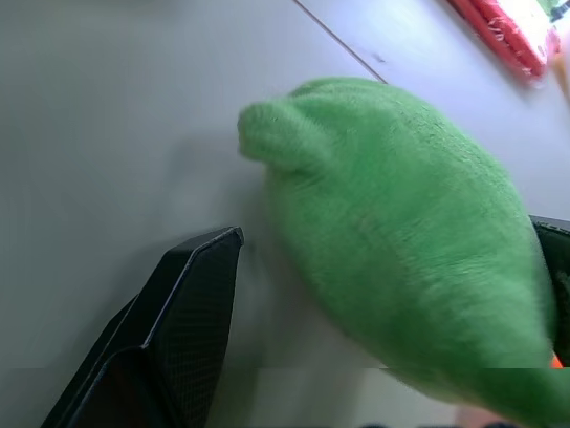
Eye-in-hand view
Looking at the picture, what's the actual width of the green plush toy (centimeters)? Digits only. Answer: 4.7
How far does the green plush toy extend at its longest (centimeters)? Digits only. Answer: 8.1
